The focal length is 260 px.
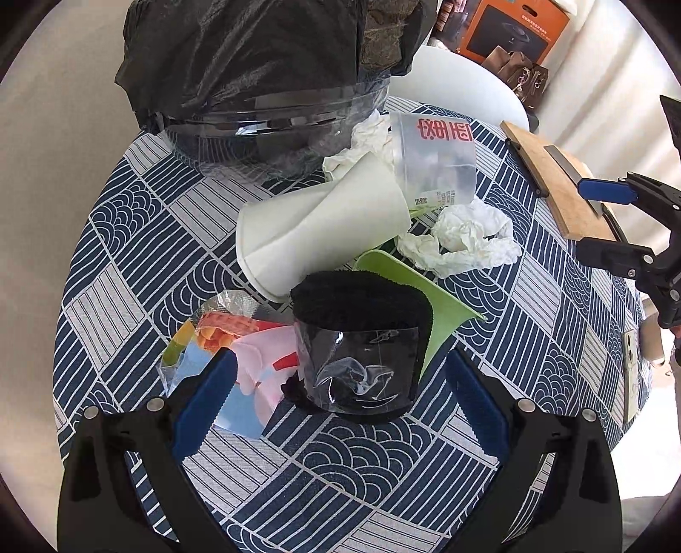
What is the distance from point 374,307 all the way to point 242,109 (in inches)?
5.20

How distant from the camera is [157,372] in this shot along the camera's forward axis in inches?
5.79

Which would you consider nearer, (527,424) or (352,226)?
(527,424)

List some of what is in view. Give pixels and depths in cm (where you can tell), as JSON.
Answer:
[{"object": "black bag", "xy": [272, 81], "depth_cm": 10.3}, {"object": "white paper cup", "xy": [323, 226], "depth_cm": 12.7}, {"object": "colourful wrapper", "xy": [238, 362]}, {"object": "clear band", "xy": [361, 345]}, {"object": "wooden cutting board", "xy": [553, 179], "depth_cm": 30.6}]

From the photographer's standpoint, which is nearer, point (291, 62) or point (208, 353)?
point (291, 62)

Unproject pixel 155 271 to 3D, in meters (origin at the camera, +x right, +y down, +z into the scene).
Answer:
(-0.151, -0.004, 0.176)

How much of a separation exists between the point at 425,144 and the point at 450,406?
184 mm

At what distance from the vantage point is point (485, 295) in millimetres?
212

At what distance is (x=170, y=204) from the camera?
20.1 centimetres

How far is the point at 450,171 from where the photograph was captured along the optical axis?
0.14 meters

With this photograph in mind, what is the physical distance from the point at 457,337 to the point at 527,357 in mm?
90

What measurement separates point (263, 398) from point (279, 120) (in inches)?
6.94

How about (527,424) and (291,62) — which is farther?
(291,62)

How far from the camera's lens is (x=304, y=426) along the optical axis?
0.15m

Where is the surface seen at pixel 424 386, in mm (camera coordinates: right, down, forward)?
(62, 81, 173)

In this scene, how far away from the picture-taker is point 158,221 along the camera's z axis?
0.19 meters

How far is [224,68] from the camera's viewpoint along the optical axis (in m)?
0.09

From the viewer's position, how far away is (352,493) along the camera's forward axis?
0.14 meters
